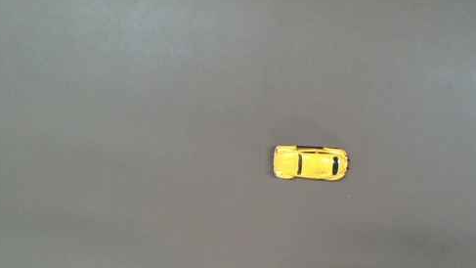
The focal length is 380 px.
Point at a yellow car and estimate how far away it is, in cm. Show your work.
Location: (293, 162)
Opposite edges: (273, 161), (347, 164)
Span in pixels = sqrt((347 - 273)^2 + (164 - 161)^2) = 74 px
Real span: about 10.3 cm
Depth = focal length * real span / span in pixels = 380 * 10.3 / 74 = 52.9 cm
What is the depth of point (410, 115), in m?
0.539
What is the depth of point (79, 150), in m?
0.573
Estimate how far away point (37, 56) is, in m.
0.548
